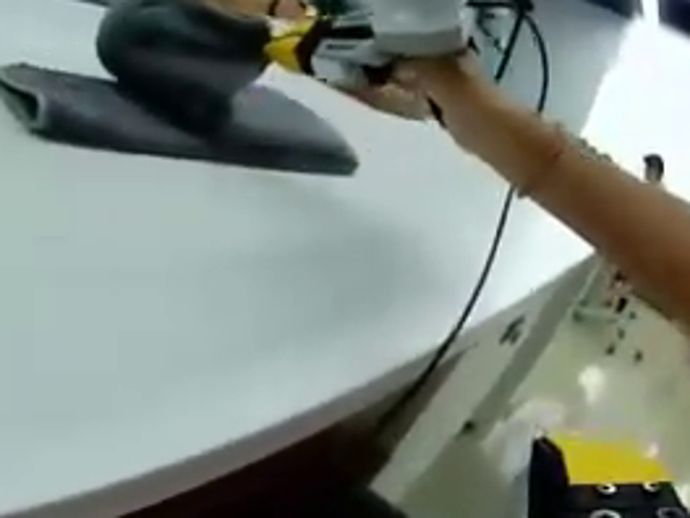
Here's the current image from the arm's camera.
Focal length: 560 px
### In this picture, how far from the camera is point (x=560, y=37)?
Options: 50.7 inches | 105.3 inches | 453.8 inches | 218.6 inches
218.6 inches

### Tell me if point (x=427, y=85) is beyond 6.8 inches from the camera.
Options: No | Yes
Yes

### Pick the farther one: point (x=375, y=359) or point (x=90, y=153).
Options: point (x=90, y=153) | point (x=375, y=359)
point (x=90, y=153)

